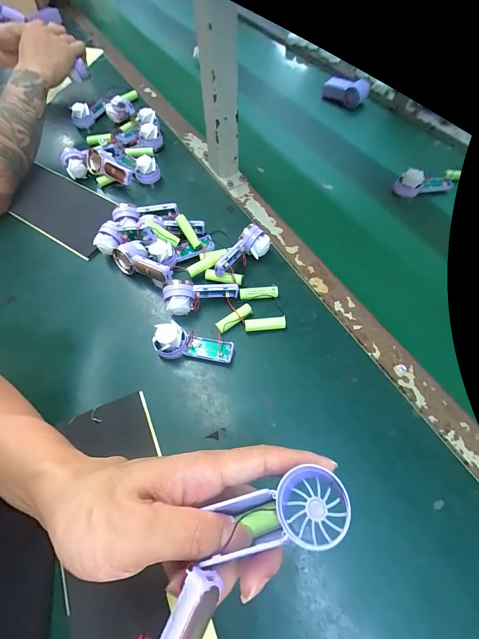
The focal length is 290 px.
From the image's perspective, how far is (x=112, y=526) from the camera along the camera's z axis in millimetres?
147

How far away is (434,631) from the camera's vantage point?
0.236 m

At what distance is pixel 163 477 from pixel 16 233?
0.496 meters

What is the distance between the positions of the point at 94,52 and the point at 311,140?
689 mm

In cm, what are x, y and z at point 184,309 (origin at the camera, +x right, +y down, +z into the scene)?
(-6.7, -1.2, 36.4)

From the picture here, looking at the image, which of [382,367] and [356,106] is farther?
[356,106]

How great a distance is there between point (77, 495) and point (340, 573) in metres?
0.232

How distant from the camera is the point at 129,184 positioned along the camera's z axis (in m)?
0.505

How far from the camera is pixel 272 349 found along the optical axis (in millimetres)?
357

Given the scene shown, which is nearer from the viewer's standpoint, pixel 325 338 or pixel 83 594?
pixel 83 594

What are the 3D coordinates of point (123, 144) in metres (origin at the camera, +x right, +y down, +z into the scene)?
(-0.222, -0.334, 0.561)

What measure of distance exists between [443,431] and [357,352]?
115mm

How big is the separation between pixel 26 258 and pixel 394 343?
21.33 inches

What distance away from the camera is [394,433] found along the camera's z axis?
30.7cm

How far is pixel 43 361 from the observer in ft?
1.172

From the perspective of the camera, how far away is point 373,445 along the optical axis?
0.992 feet

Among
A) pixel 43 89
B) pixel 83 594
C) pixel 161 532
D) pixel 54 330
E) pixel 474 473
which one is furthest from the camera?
pixel 43 89

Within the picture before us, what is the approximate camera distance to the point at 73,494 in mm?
168

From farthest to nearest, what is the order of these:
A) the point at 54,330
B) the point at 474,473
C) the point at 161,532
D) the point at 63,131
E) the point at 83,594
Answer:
the point at 63,131 > the point at 54,330 > the point at 474,473 > the point at 83,594 > the point at 161,532

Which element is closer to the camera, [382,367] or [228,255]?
[382,367]

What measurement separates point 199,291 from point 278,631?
32.9 cm

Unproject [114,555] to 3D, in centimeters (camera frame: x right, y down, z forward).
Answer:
(-6.1, 11.5, 14.3)

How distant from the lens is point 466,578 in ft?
0.823
